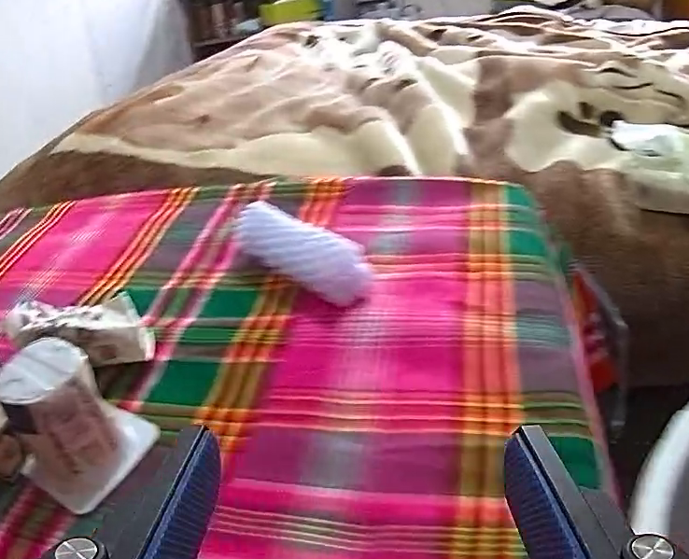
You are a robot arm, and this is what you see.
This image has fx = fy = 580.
Question: How much distance separates the camera from point (x=246, y=244)?
Answer: It's 38.0 centimetres away.

Question: Find the plaid cloth and give the pixel.
Answer: (x=352, y=348)

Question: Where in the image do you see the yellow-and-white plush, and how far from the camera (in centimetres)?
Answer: I don't see the yellow-and-white plush anywhere in the frame.

